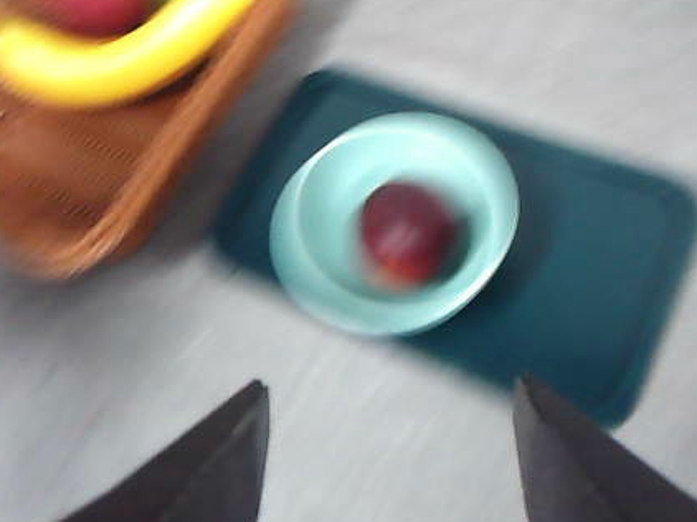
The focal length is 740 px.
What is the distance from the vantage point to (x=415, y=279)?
39.5 cm

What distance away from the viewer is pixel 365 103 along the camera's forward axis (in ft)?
1.611

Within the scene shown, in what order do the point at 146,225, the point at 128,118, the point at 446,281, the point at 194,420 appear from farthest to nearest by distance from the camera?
the point at 128,118 → the point at 146,225 → the point at 194,420 → the point at 446,281

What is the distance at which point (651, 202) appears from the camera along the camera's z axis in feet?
1.382

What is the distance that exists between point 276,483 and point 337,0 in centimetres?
33.5

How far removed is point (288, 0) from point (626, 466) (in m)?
0.484

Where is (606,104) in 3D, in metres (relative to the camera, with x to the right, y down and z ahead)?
(0.162, -0.098, 0.456)

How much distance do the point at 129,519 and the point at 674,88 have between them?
1.488 feet

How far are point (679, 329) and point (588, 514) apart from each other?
1.123ft

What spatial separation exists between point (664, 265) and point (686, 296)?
0.020 meters

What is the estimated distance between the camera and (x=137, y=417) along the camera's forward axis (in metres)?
0.439

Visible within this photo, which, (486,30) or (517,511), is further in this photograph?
(486,30)

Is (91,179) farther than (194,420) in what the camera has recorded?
Yes

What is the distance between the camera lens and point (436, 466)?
39.3cm

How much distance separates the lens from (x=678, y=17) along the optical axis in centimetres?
47.2

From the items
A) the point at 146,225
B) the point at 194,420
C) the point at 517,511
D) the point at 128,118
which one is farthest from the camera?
the point at 128,118

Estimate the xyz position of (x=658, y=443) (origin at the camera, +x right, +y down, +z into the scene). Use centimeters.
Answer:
(15.7, 9.2, 37.5)

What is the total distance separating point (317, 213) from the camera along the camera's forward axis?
0.418 m

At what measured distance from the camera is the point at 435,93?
486mm

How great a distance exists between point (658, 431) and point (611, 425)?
24mm

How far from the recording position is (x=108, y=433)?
438mm

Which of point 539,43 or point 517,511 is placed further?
point 539,43

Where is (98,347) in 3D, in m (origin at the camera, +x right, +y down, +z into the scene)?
(-0.150, 0.052, 0.462)
